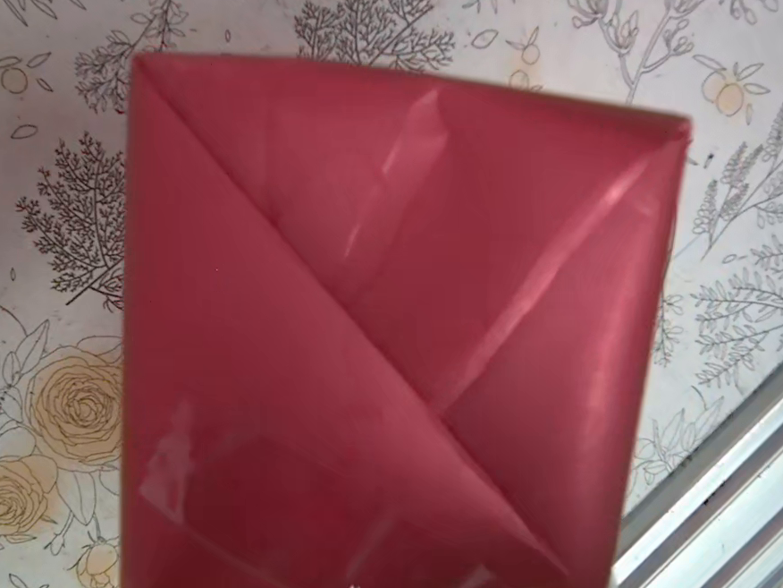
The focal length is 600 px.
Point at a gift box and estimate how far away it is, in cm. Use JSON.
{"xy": [399, 242], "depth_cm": 7.9}
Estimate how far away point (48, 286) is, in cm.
20.0
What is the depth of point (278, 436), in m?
0.083
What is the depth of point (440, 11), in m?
0.199
